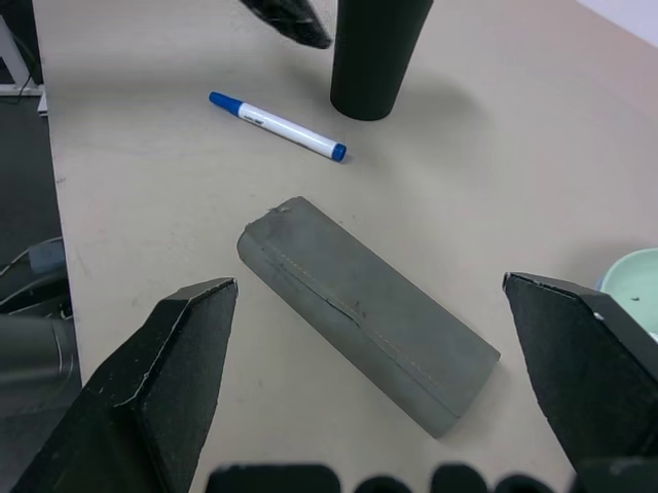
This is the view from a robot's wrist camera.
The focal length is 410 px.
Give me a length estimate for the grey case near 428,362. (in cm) 14.8
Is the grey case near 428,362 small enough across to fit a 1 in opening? No.
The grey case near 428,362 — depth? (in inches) 8.0
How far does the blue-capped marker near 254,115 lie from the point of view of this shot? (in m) 0.320
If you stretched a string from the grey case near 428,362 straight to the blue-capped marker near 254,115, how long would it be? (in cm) 22.7
